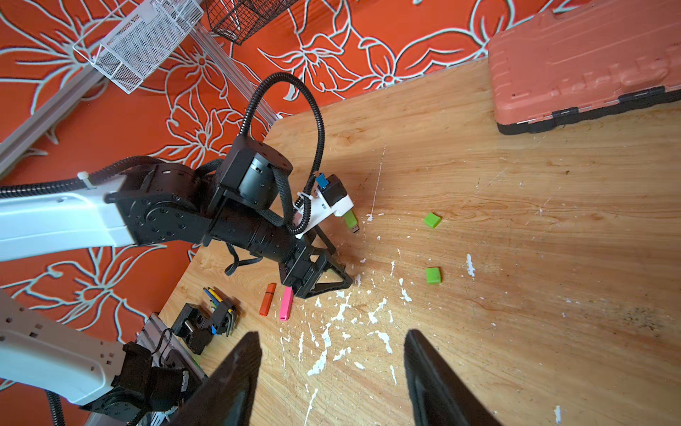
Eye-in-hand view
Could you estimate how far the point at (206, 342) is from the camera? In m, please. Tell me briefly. The range from the camera to the point at (206, 342) is 0.486 m.
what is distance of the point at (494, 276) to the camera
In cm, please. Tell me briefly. The point at (494, 276) sits 28.2 cm from the camera.
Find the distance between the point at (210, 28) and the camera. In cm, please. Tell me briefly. In camera coordinates, the point at (210, 28) has a depth of 72.0 cm.
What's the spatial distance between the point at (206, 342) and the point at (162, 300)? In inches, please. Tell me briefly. Measured point to point, the point at (206, 342) and the point at (162, 300) are 13.0 in apart.
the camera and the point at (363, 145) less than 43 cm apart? No
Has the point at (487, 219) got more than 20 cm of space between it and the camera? Yes
